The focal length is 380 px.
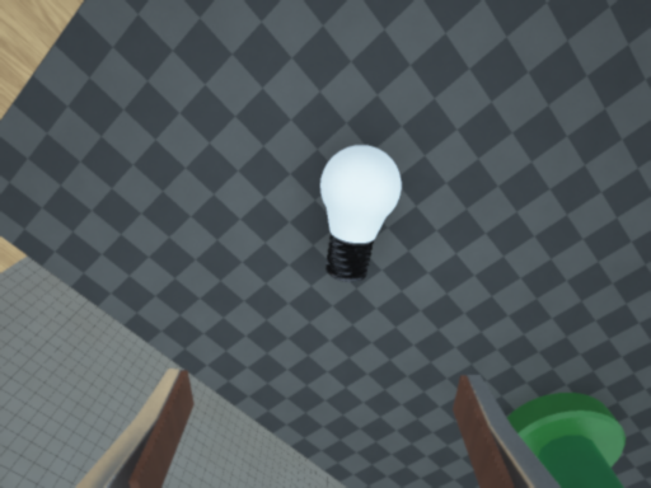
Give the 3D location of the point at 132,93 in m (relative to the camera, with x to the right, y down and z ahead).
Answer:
(-0.104, -0.082, 0.207)

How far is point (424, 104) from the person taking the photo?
20.7cm

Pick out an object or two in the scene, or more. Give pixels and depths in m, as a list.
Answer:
- bulb [356, 207]: 0.189 m

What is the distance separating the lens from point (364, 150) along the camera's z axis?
0.191 metres

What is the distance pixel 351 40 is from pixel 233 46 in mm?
61

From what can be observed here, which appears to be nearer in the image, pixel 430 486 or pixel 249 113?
pixel 249 113

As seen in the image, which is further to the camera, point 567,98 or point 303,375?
point 303,375

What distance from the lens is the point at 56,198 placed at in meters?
0.234

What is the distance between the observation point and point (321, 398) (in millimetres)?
306

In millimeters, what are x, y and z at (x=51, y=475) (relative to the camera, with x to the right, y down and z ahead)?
(-330, 280, 459)

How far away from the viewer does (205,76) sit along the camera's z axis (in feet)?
0.664

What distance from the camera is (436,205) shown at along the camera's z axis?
0.232 m

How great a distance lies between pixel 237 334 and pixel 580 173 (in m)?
0.245

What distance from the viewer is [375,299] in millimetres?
263

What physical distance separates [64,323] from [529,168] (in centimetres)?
65.8

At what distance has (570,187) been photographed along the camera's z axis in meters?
0.225

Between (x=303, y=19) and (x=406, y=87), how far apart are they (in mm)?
62

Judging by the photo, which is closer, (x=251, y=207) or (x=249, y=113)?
(x=249, y=113)
